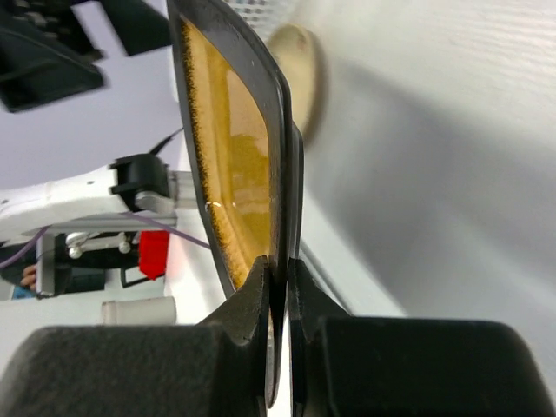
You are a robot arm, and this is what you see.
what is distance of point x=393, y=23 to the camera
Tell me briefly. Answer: Maybe 25.9 centimeters.
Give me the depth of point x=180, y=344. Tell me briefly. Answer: That's 3.3 centimeters.
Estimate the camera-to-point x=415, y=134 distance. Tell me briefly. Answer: The depth is 24.3 centimeters.
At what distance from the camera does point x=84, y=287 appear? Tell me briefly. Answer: Point x=84, y=287 sits about 259.0 centimeters away.
